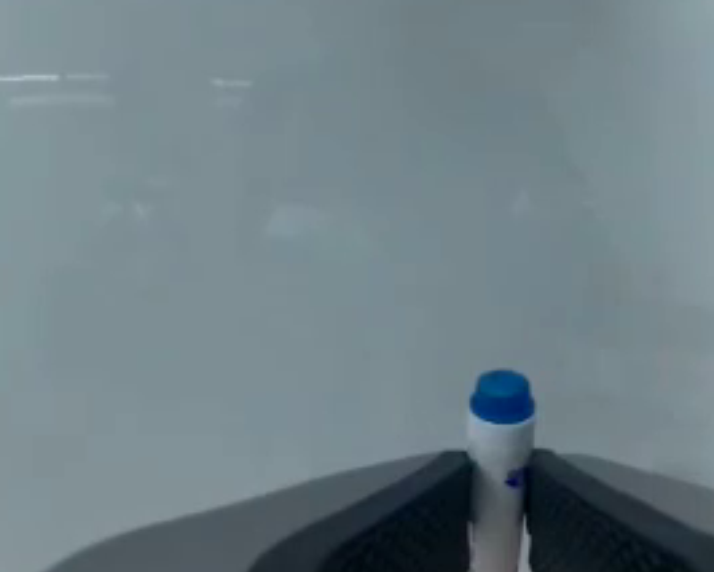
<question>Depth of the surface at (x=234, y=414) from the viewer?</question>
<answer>15.4 cm</answer>
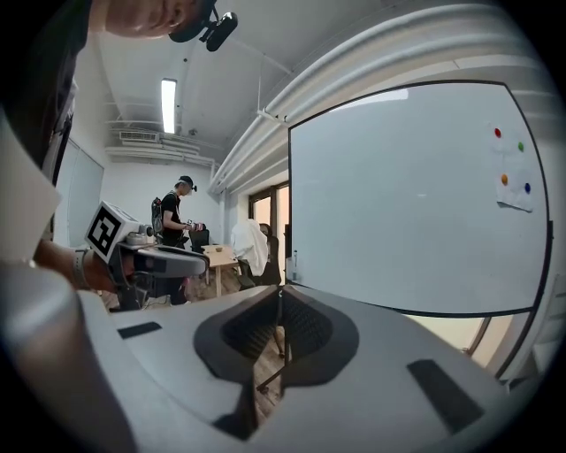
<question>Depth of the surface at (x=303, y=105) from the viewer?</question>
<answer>83.0 cm</answer>
